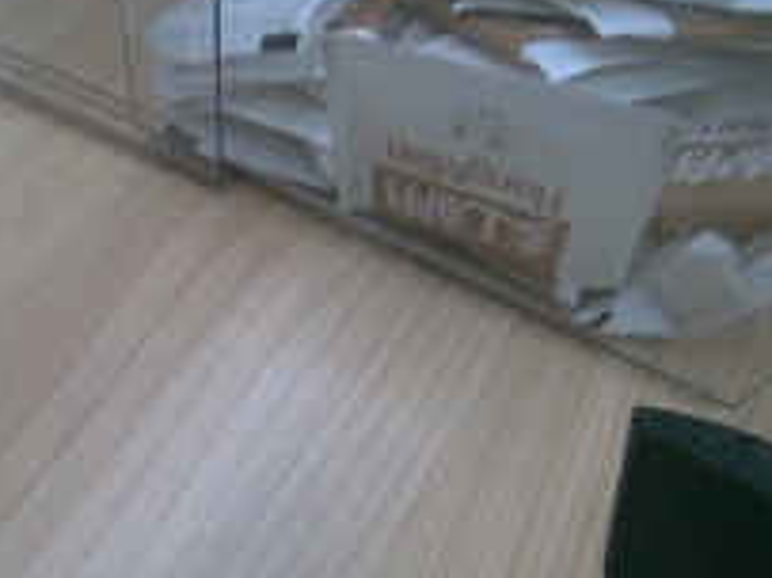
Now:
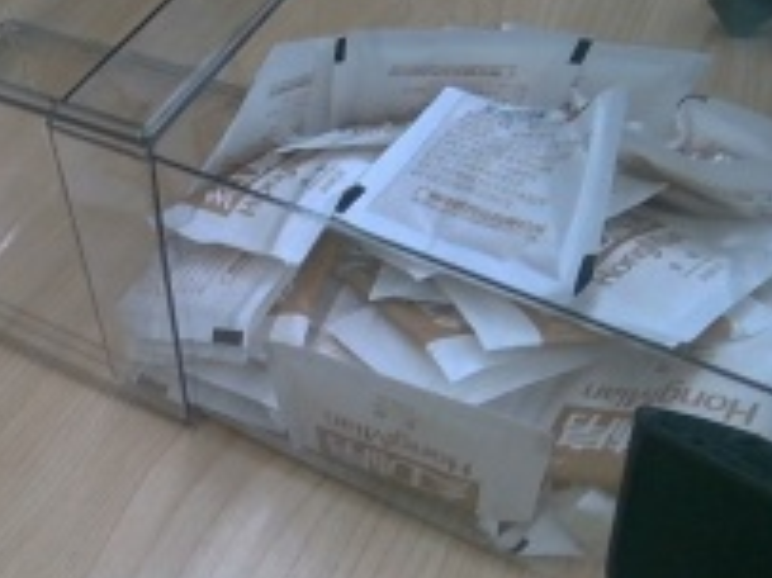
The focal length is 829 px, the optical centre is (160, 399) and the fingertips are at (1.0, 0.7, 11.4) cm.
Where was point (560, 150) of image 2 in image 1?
out of view
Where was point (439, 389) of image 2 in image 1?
[539, 84]
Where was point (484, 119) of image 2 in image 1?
out of view
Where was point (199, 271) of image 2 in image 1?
out of view
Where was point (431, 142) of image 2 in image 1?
out of view
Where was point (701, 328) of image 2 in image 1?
out of view
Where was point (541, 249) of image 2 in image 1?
out of view
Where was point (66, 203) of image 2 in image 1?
out of view
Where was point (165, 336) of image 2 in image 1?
[204, 57]
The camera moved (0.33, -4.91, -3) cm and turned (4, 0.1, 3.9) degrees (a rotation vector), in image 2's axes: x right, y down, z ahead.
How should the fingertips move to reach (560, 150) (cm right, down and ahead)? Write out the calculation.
Same point in image 1: out of view, so can't triangulate
Depth by eye ≈ 18.8 cm
Right of the camera = (x - centre x) * depth / focal length = (560 - 160) * 18.8 / 829 = 9.1 cm
Down from the camera = (y - centre y) * depth / focal length = (150 - 399) * 18.8 / 829 = -5.6 cm
From the fingertips = (right, down, depth) - fingertips = (9.1, -5.6, 18.8) - (1.0, 0.7, 11.4) = (8.1, -6.3, 7.4) cm
Between the fingers? no
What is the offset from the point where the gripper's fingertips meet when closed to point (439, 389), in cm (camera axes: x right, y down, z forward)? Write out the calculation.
Same point in image 1: (539, 84)
Lens distortion: small
Corrected for the turn = (539, 84) rotated by (-4, -0.1, -3.9) degrees = (508, 125)
Shift in y = 125 - 389 = -264 px
Pixels from centre = 125 - 399 = -274 px
Depth = (focal length * move down - pixels from centre * move ahead) / shift = (829 * (-4.91) - (-274) * (-3)) / (-264) = (-4070.39 - 822) / (-264) = -4892.39 / (-264) = 18.5 cm
Right of the camera = (x - centre x) * depth / focal length = (439 - 160) * 18.5 / 829 = 6.2 cm
Down from the camera = (y - centre y) * depth / focal length = (389 - 399) * 18.5 / 829 = -0.2 cm
From the fingertips = (right, down, depth) - fingertips = (6.2, -0.2, 18.5) - (1.0, 0.7, 11.4) = (5.2, -0.9, 7.1) cm
Between the fingers? no
